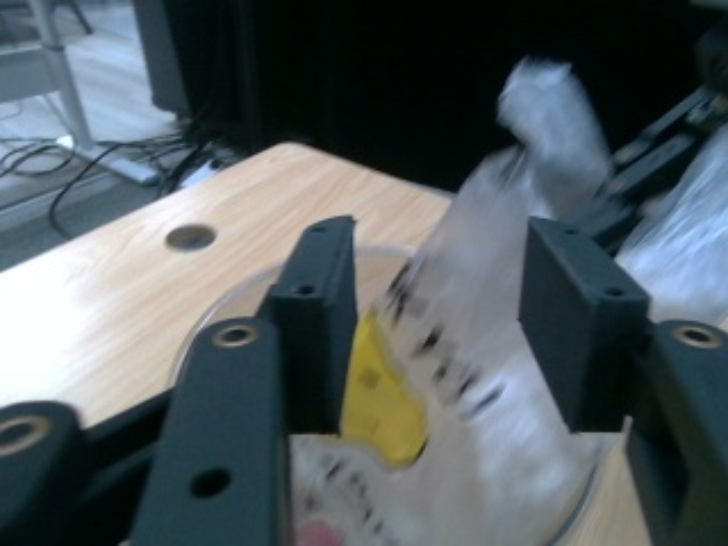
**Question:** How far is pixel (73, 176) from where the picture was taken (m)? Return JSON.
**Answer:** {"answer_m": 1.81}

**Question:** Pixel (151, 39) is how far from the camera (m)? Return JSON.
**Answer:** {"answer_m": 1.86}

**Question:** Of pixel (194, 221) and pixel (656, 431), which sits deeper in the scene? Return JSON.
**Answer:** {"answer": "pixel (194, 221)"}

